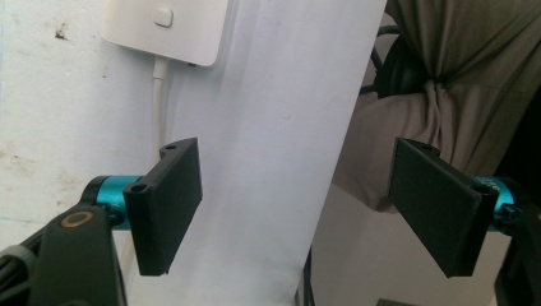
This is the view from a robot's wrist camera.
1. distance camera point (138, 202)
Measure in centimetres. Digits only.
7.3
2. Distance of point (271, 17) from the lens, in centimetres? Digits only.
23.6
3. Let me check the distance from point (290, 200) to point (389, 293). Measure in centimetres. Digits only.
118.7
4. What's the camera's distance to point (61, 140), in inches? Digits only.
9.4
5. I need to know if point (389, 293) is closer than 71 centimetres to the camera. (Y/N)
N
